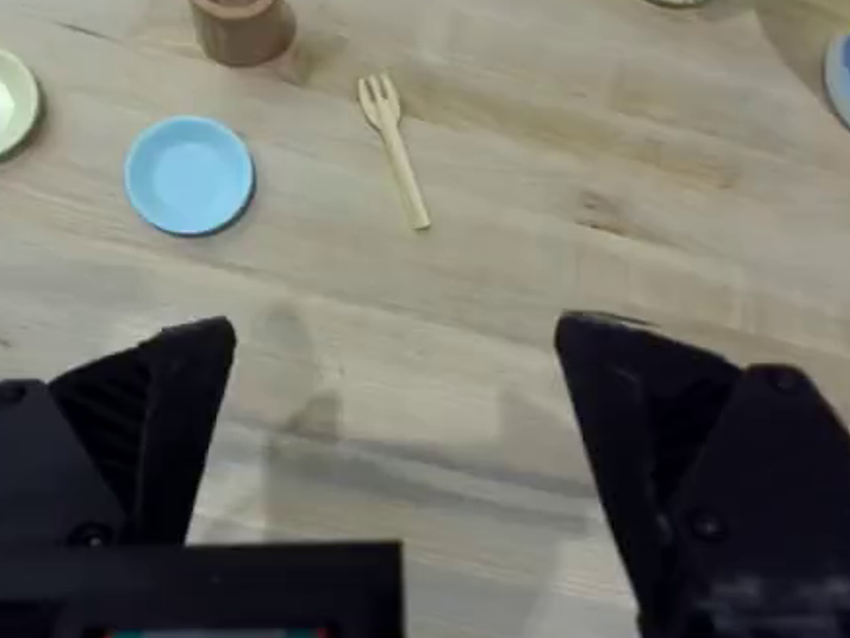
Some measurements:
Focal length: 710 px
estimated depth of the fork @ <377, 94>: 0.486 m.
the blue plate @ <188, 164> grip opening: 0.078 m.
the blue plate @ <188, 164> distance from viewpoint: 0.458 m.
